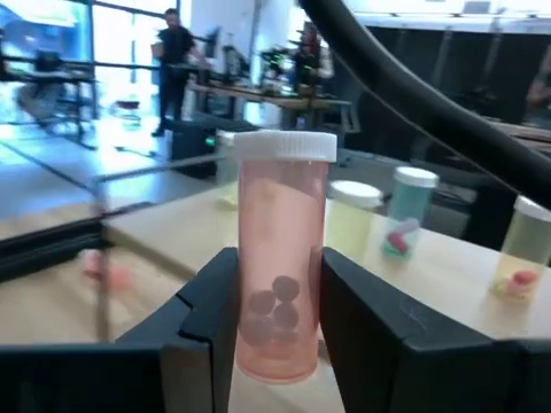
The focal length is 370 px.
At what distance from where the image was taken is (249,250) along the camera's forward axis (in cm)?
9.7

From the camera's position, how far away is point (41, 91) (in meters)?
3.72

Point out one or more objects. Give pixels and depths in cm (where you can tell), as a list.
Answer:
- clear-bluish vial (410, 212)
- yellowish vial (352, 220): 20.9 cm
- orange bottle (279, 301): 9.8 cm

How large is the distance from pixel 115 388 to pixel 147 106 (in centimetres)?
532.5

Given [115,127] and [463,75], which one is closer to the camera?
[463,75]

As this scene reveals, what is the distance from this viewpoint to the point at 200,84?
3.66 m

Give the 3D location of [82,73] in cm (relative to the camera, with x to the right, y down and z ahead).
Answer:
(-212.6, -145.9, 390.9)

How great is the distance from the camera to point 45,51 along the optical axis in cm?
378.2

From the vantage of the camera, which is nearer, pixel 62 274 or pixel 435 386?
pixel 435 386

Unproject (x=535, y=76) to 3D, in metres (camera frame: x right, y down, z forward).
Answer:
(2.423, -1.218, 3.593)

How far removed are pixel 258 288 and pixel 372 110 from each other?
4.18 m

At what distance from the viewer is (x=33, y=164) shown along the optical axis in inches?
122.19

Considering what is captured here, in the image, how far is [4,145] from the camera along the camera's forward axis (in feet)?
11.43

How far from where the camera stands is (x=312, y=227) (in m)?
0.10

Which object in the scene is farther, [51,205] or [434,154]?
[434,154]

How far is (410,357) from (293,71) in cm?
362.4

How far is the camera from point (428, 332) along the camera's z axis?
0.208 feet
